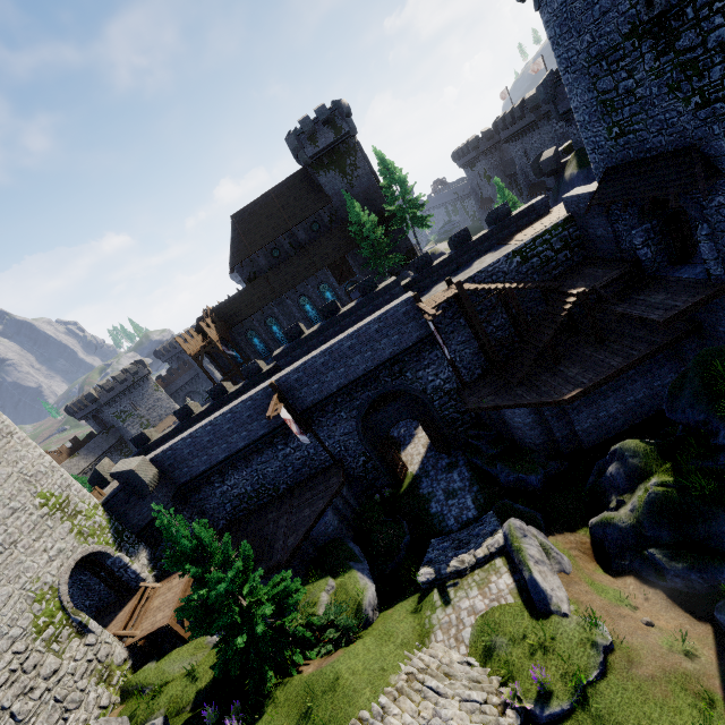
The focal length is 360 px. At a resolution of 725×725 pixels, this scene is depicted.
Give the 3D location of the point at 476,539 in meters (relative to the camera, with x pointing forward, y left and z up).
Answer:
(15.88, -4.99, -7.76)

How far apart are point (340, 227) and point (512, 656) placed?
42.6 m

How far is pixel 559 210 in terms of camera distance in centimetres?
2262

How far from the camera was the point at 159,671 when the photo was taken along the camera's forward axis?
15.0 metres

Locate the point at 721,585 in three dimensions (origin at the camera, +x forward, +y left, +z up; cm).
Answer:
(1058, -1046, -650)

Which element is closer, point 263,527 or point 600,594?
point 600,594

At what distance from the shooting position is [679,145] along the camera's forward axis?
1334cm

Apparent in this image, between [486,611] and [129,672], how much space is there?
14.9 meters

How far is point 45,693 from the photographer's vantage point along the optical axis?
13.1m

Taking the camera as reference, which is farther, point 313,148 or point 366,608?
point 313,148

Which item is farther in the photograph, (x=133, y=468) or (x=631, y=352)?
(x=133, y=468)

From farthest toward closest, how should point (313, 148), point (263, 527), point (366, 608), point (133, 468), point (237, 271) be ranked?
point (237, 271) → point (313, 148) → point (263, 527) → point (133, 468) → point (366, 608)

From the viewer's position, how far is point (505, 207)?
2386cm

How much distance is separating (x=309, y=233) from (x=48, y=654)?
139 ft

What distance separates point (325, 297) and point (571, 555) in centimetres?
3736

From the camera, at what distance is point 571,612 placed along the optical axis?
1127 cm

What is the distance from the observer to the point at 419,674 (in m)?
11.3

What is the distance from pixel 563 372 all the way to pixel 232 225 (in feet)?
141

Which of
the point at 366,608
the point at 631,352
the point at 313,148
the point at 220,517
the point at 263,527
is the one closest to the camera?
the point at 366,608

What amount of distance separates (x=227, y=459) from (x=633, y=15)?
27486 mm

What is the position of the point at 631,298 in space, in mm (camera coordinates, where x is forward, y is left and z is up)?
(17094, -12687, 3018)

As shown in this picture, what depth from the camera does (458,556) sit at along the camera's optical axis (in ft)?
49.2

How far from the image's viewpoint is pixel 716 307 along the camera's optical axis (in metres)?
15.6
